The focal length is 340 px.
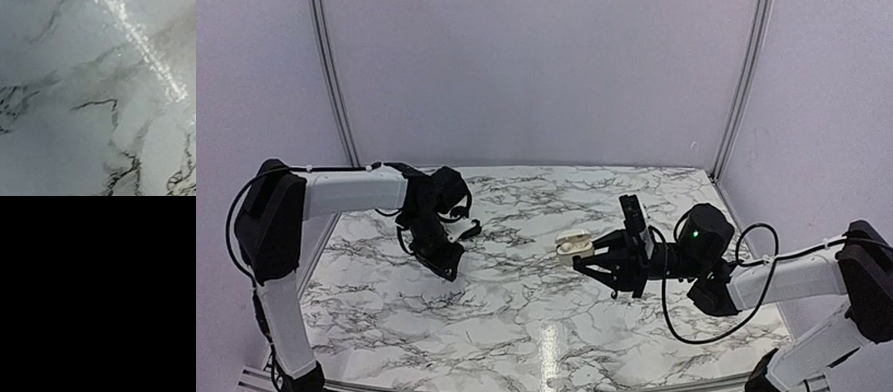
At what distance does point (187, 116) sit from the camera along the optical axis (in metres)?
0.133

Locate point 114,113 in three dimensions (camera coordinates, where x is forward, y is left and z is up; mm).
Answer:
(127, -6, -6)

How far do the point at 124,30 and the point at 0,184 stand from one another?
0.078 m

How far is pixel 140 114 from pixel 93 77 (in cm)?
2.3

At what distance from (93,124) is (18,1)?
0.173ft

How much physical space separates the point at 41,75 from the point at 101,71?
0.021 m

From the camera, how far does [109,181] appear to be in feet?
0.453

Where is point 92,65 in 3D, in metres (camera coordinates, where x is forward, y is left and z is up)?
(0.120, 0.002, 0.011)

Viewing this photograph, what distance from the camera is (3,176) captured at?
0.130m

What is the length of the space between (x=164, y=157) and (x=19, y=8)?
8.2cm

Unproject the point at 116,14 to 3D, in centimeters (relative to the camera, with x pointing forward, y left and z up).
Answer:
(11.4, -0.6, 2.9)

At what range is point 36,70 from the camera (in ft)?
0.385

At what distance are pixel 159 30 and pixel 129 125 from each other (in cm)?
3.7

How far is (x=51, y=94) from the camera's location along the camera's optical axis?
121 mm

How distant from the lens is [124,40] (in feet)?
0.388

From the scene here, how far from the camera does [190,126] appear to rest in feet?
0.441

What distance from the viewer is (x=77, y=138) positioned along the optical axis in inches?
5.07

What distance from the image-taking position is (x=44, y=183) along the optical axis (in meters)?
0.134
